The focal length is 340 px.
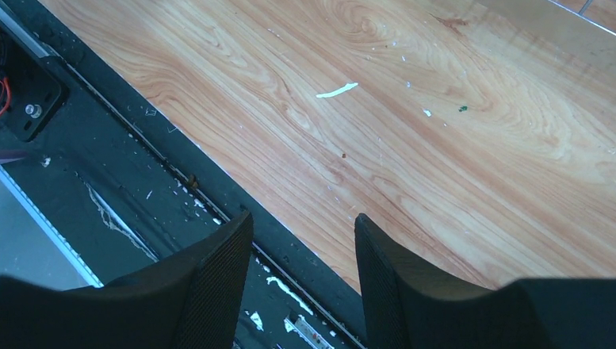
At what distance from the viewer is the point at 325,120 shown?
0.27 m

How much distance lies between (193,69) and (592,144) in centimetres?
31.4

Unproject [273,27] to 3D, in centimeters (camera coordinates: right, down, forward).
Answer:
(-2.9, -12.5, 29.1)

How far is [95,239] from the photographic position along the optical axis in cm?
31.3

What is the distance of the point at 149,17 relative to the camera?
0.33 metres

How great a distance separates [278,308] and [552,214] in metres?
0.21

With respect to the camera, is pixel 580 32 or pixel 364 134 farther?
pixel 364 134

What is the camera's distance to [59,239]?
325 millimetres

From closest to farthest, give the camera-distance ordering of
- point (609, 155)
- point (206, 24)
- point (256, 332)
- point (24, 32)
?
point (609, 155) → point (256, 332) → point (206, 24) → point (24, 32)

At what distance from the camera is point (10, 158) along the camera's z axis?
0.34m

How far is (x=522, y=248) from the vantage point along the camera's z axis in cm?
22.7

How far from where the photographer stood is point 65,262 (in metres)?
0.32

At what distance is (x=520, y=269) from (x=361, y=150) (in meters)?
0.14

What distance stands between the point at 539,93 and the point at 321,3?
18.0 centimetres

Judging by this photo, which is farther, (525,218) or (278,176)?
(278,176)

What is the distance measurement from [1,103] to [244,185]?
0.27 m

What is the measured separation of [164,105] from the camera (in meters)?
0.31

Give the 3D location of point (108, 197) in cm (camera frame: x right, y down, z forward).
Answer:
(-18.3, 2.1, 31.6)

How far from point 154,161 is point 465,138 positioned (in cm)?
26.2

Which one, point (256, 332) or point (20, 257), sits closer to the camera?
point (256, 332)

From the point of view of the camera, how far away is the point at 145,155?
1.026ft

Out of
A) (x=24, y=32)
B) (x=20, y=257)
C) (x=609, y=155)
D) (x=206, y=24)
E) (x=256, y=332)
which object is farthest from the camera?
(x=24, y=32)

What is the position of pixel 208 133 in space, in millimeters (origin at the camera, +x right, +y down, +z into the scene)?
(-86, -35, 298)
